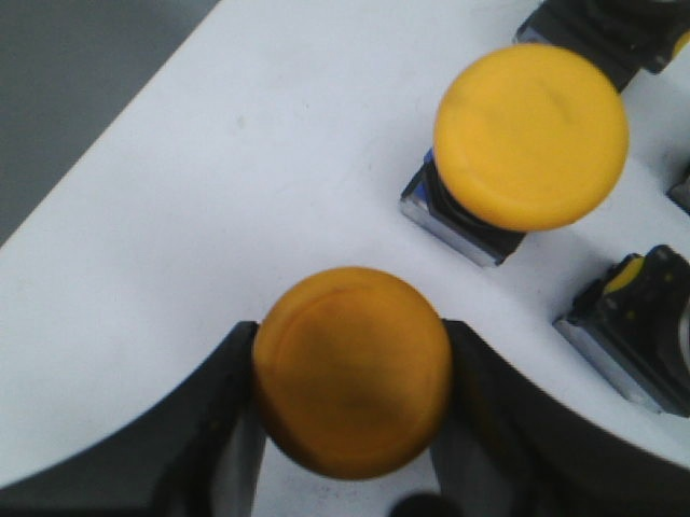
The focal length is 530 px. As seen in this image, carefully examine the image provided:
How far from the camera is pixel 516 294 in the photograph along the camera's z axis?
6.85 inches

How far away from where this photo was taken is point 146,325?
17.7 cm

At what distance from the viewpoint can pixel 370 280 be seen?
0.105 metres

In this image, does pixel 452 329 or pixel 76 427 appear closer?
pixel 452 329

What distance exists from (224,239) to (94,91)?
970 millimetres

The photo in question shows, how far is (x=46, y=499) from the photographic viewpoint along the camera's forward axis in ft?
0.191

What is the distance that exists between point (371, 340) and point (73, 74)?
1.097m

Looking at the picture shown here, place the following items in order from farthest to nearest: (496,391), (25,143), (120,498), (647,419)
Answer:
(25,143), (647,419), (496,391), (120,498)

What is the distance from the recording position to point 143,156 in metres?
0.186

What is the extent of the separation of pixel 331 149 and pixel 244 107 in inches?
1.36

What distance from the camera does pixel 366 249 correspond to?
17.8 centimetres

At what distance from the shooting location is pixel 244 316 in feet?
0.581

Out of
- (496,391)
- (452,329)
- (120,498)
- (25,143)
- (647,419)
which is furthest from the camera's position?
(25,143)

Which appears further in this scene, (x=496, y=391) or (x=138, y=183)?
(x=138, y=183)

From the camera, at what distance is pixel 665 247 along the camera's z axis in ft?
0.440

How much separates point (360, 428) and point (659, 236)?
0.132m

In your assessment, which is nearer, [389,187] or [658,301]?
[658,301]

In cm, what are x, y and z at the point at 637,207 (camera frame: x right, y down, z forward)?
(9.7, -0.9, 17.7)

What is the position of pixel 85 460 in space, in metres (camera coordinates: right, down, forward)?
(-0.033, 0.028, 0.067)

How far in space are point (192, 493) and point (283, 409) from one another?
0.103 ft

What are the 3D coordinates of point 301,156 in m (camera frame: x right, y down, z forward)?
(-0.016, -0.027, 0.184)

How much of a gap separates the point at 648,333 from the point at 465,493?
0.064m

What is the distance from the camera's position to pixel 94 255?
0.181 meters
